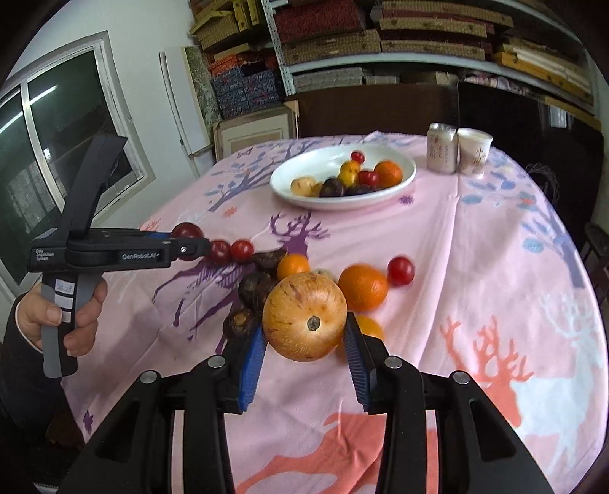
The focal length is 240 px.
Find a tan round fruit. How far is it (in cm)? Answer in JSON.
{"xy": [305, 309], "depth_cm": 10.1}
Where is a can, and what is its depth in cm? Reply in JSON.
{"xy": [442, 141], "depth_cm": 33.5}
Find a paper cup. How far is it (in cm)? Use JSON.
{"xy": [474, 143], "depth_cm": 29.4}
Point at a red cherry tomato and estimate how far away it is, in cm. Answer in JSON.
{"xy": [400, 269], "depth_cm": 21.0}
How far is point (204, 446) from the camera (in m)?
0.038
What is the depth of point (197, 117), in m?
1.280
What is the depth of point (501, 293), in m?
0.173
